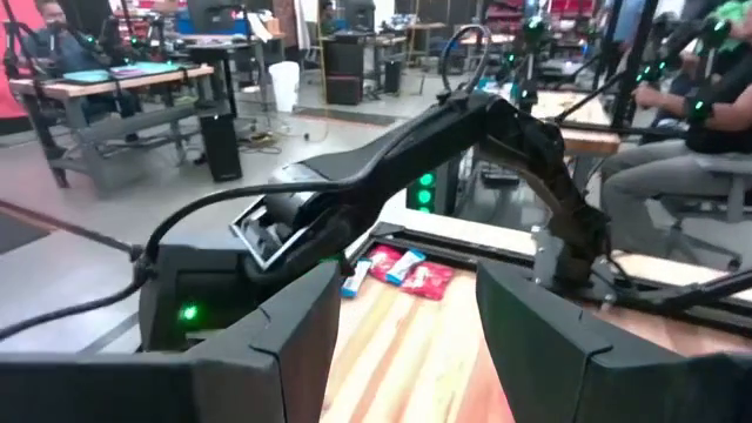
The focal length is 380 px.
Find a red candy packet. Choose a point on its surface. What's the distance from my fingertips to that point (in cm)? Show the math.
Where the fingertips would meet: pixel (413, 281), depth: about 11.0 cm
Red candy packet: pixel (427, 282), depth: about 66.6 cm
Forward = object depth - fingertip depth = 66.6 - 11.0 = 55.6 cm
Right of the fingertips: about 7.5 cm
Down from the fingertips: about 10.0 cm
Straight-line distance = sqrt(forward^2 + right^2 + down^2) = sqrt(55.6^2 + 7.5^2 + 10.0^2) = 57.0 cm
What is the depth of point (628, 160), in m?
1.88
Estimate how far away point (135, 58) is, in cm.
329.5
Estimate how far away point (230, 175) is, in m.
3.29
